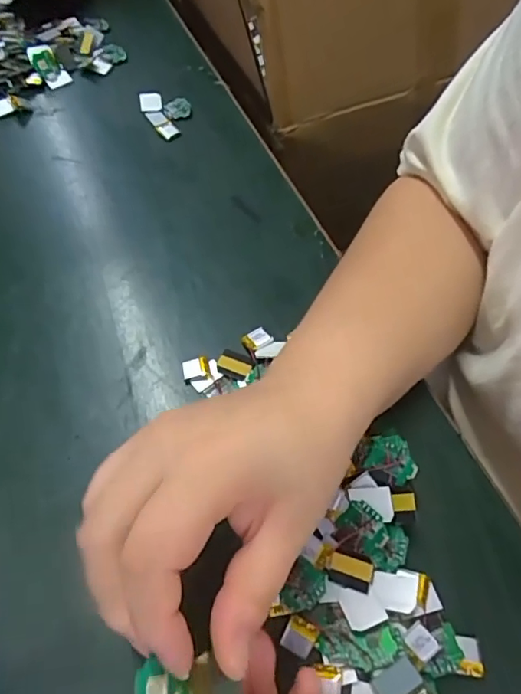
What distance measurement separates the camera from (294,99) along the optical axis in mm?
514

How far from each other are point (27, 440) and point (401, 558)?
0.220m

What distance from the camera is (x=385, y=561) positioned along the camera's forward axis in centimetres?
27.9

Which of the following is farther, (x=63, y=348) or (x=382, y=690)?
(x=63, y=348)

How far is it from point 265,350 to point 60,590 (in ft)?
0.580

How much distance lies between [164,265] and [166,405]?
112 millimetres

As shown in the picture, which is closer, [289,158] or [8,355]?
[8,355]

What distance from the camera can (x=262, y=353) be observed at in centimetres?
34.5

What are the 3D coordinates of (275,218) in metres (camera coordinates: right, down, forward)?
(0.011, -0.097, 0.413)

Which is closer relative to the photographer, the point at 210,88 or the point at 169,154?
the point at 169,154

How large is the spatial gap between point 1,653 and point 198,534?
0.525 ft

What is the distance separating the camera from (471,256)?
1.024 feet

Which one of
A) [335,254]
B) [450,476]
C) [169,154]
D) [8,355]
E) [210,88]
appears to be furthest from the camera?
[210,88]

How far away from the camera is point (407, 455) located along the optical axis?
0.290 meters

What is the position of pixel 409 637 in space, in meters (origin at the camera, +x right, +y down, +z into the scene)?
(0.071, 0.138, 0.260)

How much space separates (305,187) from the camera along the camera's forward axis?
560mm

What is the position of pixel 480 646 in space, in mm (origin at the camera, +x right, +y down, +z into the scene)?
(105, 144, 262)

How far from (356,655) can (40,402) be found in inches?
8.81

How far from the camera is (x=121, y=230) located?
0.402 meters

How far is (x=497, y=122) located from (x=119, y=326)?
0.247m

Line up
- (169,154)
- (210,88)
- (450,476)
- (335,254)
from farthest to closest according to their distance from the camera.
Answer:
(210,88) → (169,154) → (335,254) → (450,476)

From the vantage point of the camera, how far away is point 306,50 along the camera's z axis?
497 millimetres

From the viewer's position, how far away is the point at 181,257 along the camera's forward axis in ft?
1.284
